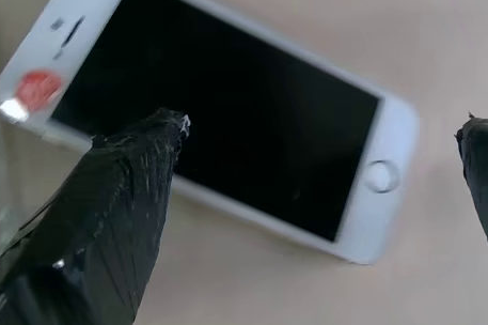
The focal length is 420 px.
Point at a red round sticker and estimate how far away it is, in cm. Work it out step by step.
Location: (40, 84)
Edge pixels: (22, 103), (52, 72)
Size in the image = √((52 − 22)² + (103 − 72)²) = 43 px
Real size ≈ 1.1 cm
Depth = focal length × real size / size in the image = 420 × 1.1 / 43 = 10.7 cm
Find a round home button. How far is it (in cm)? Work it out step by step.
Location: (381, 175)
Edge pixels: (381, 160), (381, 192)
Size in the image = 192 − 160 = 32 px
Real size ≈ 1.0 cm
Depth = focal length × real size / size in the image = 420 × 1.0 / 32 = 13.1 cm
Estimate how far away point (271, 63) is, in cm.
13.6
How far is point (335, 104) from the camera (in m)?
0.139
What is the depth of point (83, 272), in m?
0.055
